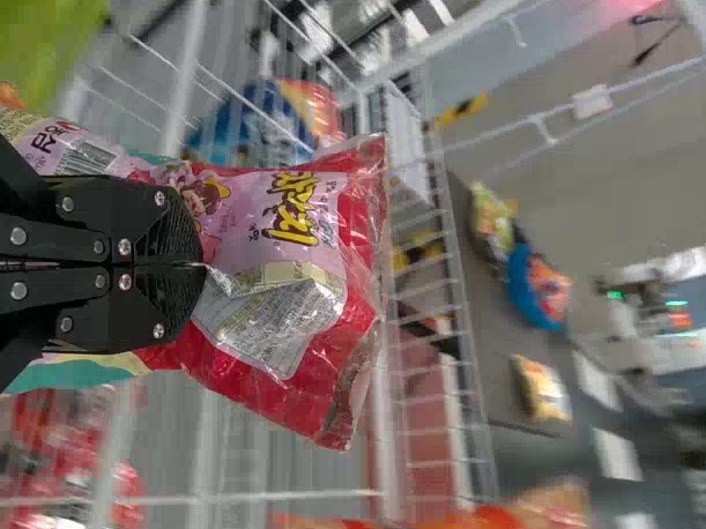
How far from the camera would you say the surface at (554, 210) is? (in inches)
approx. 67.7 in
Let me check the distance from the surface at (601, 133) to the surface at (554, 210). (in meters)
approx. 0.318 m
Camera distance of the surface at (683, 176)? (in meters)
approx. 1.558 m
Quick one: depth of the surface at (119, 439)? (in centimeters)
approx. 23.9 cm
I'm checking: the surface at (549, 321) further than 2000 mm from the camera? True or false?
false
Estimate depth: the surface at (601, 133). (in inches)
approx. 64.2 in
